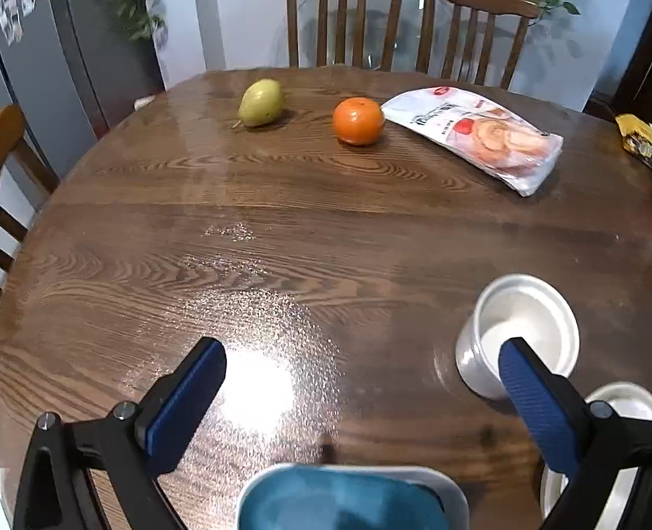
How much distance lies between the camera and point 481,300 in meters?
0.19

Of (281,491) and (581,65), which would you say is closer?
(281,491)

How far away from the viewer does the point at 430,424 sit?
20.8 cm

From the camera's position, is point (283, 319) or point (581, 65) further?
point (581, 65)

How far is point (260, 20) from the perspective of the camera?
3.434 ft

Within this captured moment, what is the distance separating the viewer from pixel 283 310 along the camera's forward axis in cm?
26.1

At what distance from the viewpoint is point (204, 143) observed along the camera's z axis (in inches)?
15.02

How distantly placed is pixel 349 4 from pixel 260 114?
86.1 cm

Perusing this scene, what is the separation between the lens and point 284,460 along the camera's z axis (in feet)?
0.65

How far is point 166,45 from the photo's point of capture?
98.7 centimetres

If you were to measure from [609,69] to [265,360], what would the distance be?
3.76m

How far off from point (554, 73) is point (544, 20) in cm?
28.4

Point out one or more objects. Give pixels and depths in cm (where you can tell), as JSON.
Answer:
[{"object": "blue bowl", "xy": [342, 529]}, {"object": "snack bag", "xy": [482, 137], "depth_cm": 31.3}, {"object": "shallower white bowl", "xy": [628, 405]}, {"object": "deep white bowl", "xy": [532, 311], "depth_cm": 20.2}, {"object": "white square dish", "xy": [457, 500], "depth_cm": 15.8}, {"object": "round wooden table", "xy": [258, 240], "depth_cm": 29.8}]

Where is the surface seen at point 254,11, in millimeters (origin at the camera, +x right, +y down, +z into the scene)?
(-330, -1009, 1010)

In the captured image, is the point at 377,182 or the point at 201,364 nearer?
the point at 201,364

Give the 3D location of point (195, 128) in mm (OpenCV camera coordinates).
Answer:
(-188, -184, 403)

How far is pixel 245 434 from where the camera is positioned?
20.9 centimetres

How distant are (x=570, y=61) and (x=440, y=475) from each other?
5.335 ft
